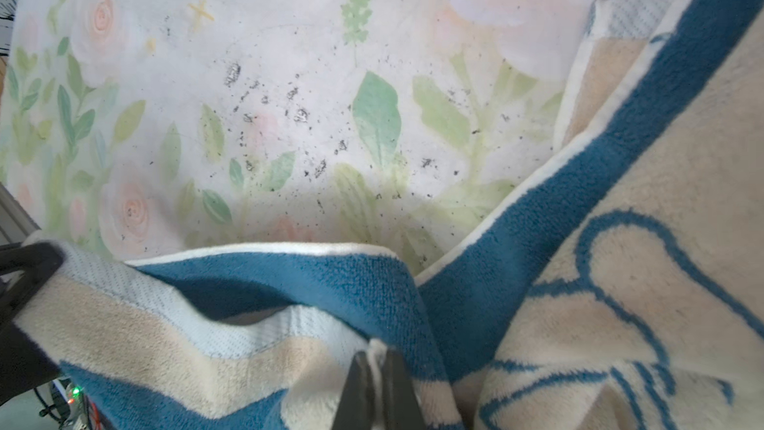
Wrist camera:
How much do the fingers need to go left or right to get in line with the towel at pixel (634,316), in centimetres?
9.1 centimetres to the right, approximately.

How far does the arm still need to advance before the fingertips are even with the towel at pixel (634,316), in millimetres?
21 millimetres or so.

